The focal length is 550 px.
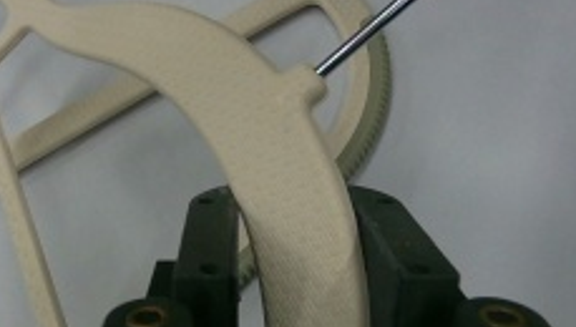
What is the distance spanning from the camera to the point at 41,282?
14.2 cm

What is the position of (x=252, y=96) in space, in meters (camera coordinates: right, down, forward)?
(-0.006, -0.011, 0.090)

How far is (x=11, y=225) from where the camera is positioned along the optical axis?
0.151 metres

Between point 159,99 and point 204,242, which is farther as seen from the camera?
point 159,99

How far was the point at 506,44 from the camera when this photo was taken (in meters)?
0.173

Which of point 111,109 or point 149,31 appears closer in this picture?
point 149,31

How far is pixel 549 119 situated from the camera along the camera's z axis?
0.519 feet

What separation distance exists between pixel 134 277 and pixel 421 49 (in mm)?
110

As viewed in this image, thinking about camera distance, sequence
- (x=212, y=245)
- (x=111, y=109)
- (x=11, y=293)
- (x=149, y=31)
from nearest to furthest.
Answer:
(x=212, y=245)
(x=149, y=31)
(x=11, y=293)
(x=111, y=109)

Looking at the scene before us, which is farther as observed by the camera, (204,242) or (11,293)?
(11,293)

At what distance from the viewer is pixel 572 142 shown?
154mm

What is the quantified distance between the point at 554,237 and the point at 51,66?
0.162 m

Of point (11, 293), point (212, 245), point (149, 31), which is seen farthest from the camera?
point (11, 293)

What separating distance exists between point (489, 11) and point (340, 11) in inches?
1.83

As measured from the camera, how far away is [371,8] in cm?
17.8

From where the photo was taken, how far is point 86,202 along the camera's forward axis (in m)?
0.155

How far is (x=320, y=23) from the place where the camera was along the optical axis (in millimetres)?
181

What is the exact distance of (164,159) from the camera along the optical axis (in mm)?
160

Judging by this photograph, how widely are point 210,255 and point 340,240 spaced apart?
0.021m

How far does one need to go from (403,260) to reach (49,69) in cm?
15.1

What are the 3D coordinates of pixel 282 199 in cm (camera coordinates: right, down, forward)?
(-0.1, 0.6, 8.7)

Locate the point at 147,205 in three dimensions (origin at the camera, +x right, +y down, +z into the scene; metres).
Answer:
(-0.040, 0.012, 0.153)

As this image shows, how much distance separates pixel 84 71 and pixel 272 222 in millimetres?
120
